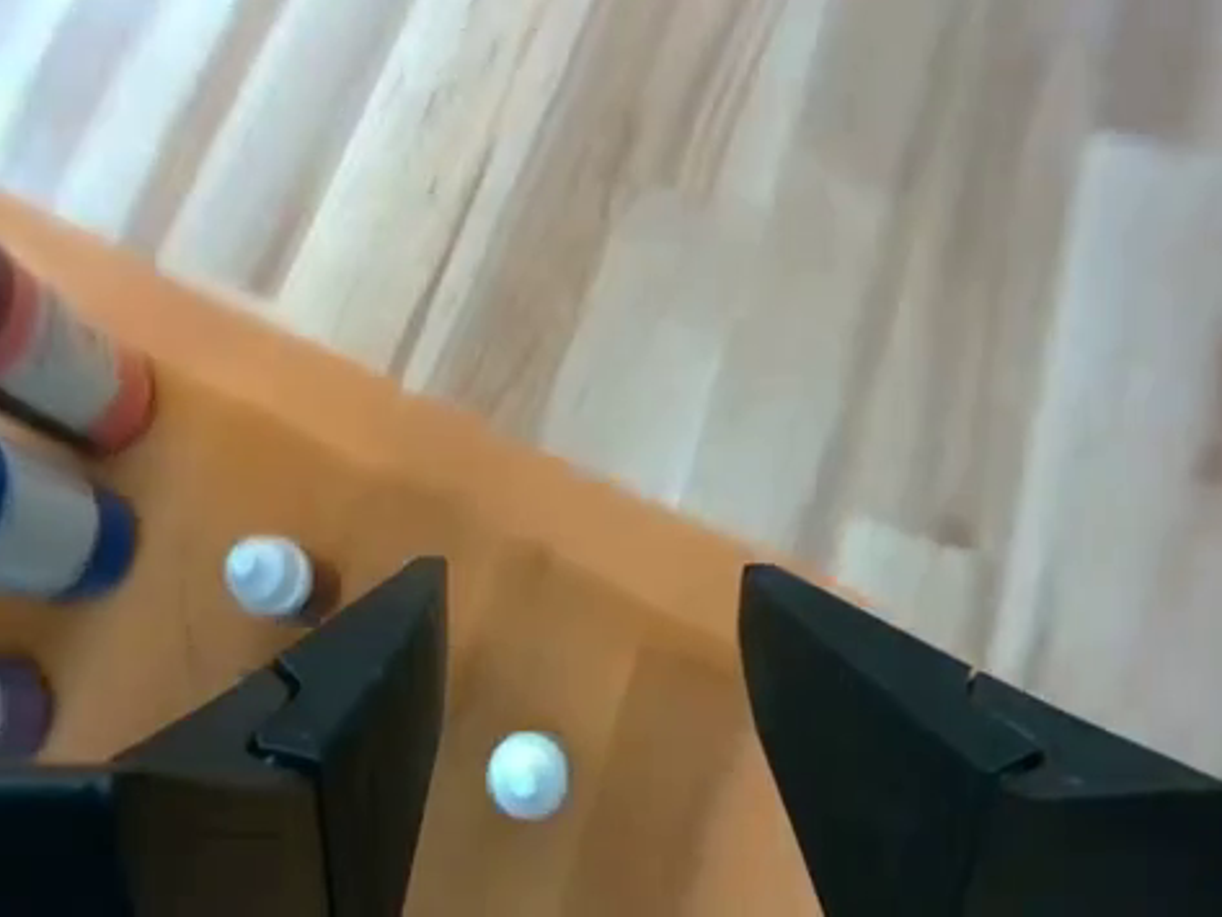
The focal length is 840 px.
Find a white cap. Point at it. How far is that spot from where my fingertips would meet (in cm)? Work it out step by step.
Where the fingertips would meet: pixel (611, 606), depth ~ 11.0 cm
White cap: pixel (530, 760), depth ~ 17.6 cm
Ahead = object depth - fingertip depth = 17.6 - 11.0 = 6.6 cm
Right of the fingertips ~ -1.1 cm
Down from the fingertips ~ 4.4 cm
Total distance = sqrt(ahead**2 + right**2 + down**2) = sqrt(6.6**2 + (-1.1)**2 + 4.4**2) = 8.0 cm
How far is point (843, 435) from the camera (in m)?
0.24
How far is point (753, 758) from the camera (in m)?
0.21
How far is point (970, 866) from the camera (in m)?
0.06
